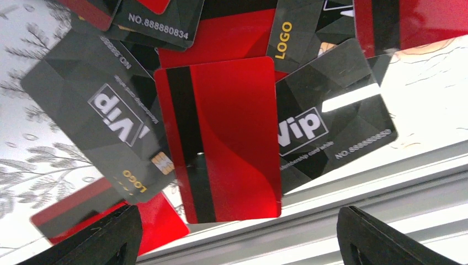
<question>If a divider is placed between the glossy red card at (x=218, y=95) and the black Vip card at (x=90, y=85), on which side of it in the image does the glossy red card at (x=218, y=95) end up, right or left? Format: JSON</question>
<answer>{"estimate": "right"}</answer>
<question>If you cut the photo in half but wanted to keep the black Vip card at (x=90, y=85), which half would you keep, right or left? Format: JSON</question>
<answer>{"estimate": "left"}</answer>
